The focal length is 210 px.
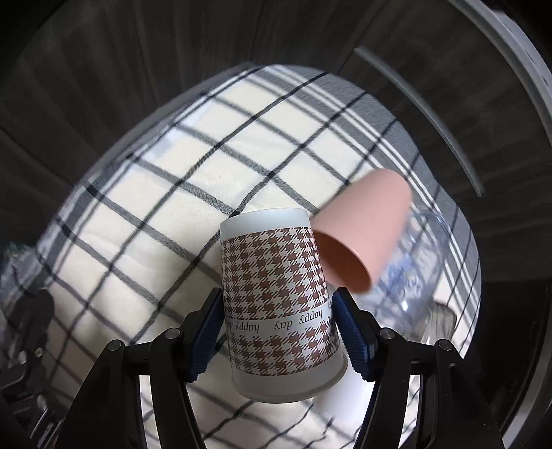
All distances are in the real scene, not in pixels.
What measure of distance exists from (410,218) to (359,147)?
0.110 metres

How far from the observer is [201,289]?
0.169 meters

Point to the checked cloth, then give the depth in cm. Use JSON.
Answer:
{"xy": [165, 193], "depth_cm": 17.2}

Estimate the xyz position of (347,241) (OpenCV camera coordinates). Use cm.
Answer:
(4.5, 0.2, 13.3)

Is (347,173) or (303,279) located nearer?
(303,279)

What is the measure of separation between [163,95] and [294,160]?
664 millimetres

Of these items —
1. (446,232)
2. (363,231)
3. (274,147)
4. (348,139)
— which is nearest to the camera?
(363,231)

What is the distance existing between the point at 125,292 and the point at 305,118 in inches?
10.34

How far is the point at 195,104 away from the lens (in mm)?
193

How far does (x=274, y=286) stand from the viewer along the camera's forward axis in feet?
0.301

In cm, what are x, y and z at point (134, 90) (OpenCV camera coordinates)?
(-43.3, -44.0, 40.7)

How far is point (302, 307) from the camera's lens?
9.1 centimetres

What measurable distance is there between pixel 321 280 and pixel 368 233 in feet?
0.193

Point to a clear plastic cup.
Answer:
(414, 276)

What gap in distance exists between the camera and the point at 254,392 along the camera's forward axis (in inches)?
3.29

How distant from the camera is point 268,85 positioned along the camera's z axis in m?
0.219

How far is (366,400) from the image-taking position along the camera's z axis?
0.408 feet

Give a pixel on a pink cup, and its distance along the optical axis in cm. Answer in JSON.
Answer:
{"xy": [362, 231], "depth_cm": 13.8}

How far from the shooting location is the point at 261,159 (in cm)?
20.0

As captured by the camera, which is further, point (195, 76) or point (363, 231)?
point (195, 76)
